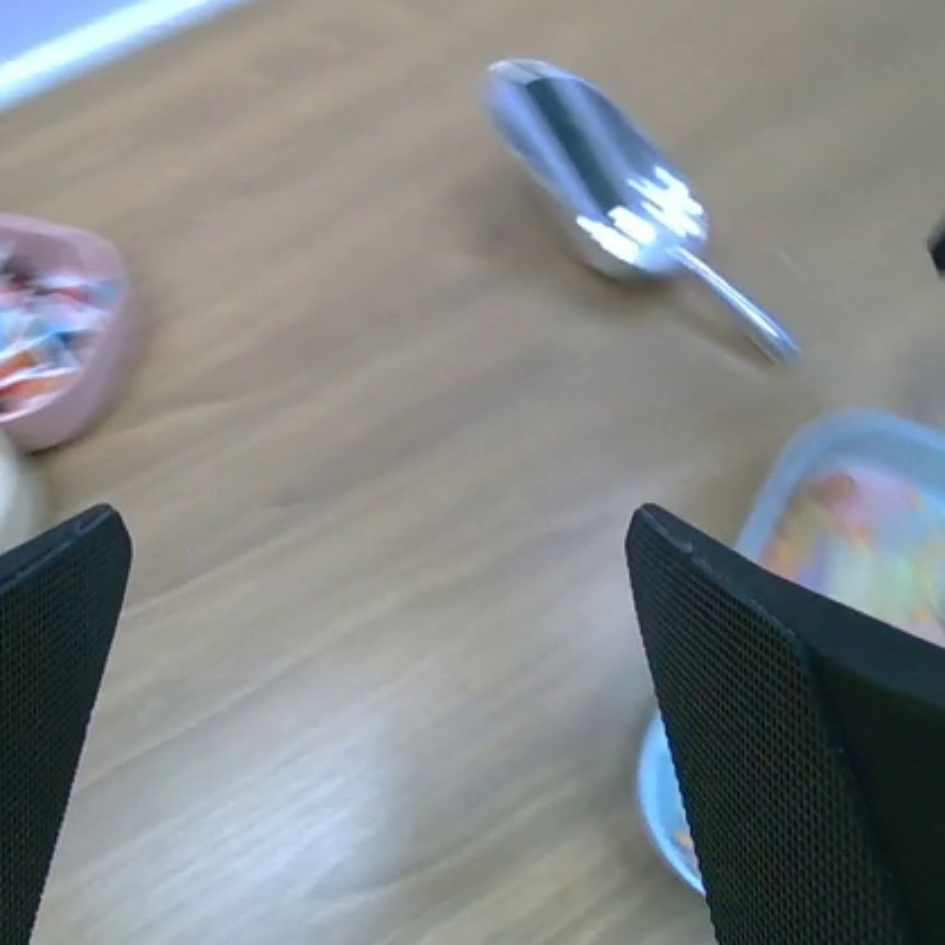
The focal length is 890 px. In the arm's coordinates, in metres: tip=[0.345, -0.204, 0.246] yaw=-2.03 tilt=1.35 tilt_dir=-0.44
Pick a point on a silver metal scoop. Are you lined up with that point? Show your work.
Silver metal scoop: at (637, 222)
Spot straight below the gripper: (441, 722)
Offset right in the picture ≈ 0.095 m
Offset up in the picture ≈ 0.207 m
Picture right, in the arm's axes = (cos(yaw), sin(yaw)) = (cos(-2.03), sin(-2.03)) = (-0.443, -0.896)
Picture up, in the arm's axes = (-sin(yaw), cos(yaw)) = (0.896, -0.443)
Move = offset right * picture right + offset up * picture up = 0.095 * (-0.443, -0.896) + 0.207 * (0.896, -0.443) = (0.143, -0.177) m
New position = tip + move = (0.345, -0.204) + (0.143, -0.177) = (0.488, -0.381) m
Distance to move = sqrt(0.143^2 + (-0.177)^2) = 0.228 m
Lined up (within 0.02 m)? 0.228 >= 0.02, so no
